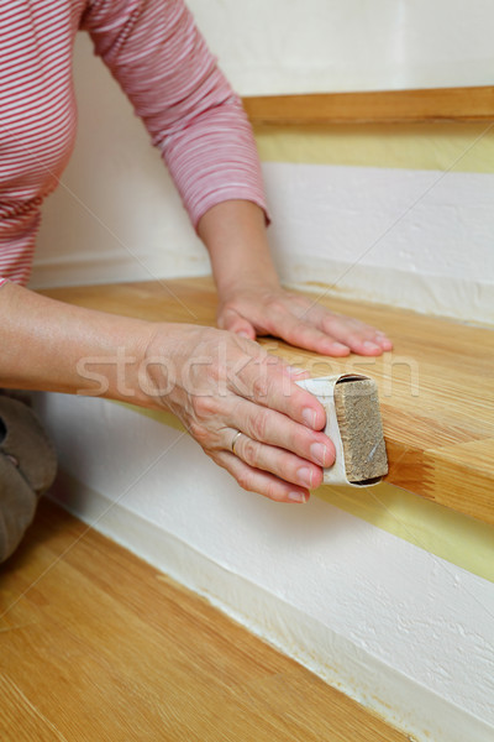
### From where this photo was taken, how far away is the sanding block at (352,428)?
It's roughly 69.6 cm from the lens.

